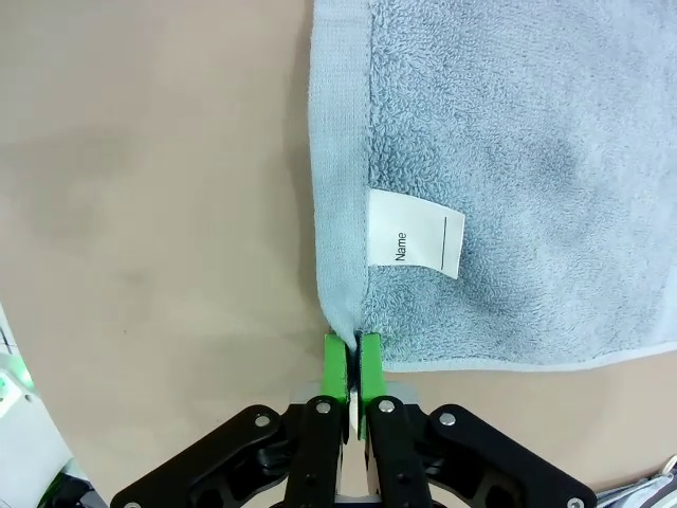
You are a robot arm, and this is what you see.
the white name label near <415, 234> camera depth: 14 cm
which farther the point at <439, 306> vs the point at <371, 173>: the point at <439, 306>
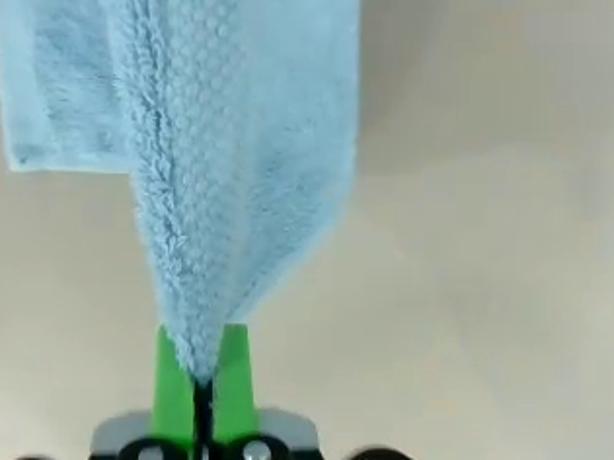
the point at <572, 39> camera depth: 27 cm
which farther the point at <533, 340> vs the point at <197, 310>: the point at <533, 340>
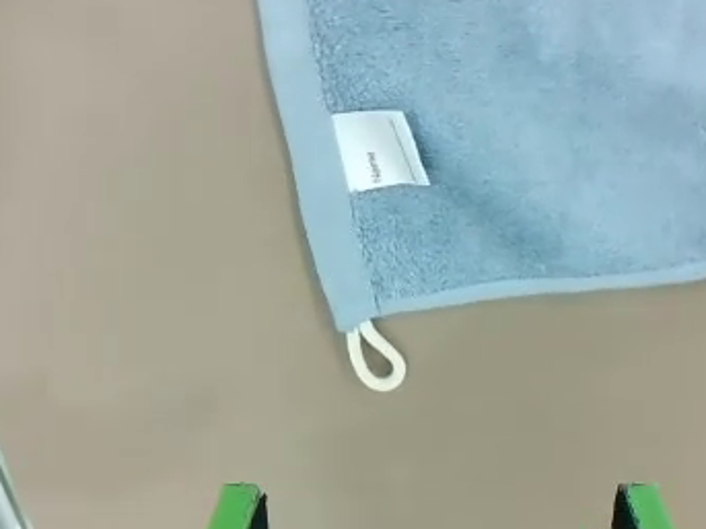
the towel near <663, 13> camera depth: 26 cm
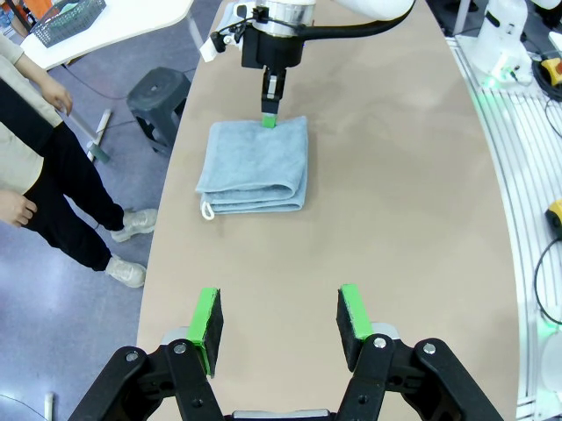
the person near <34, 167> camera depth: 74 cm
